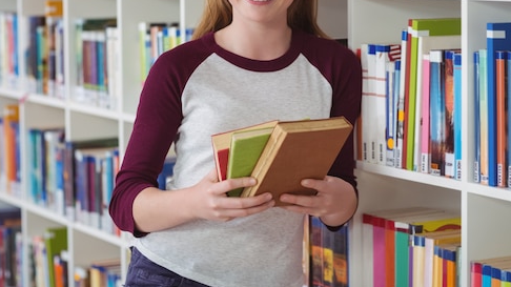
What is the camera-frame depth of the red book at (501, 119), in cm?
203.3
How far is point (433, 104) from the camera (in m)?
2.199
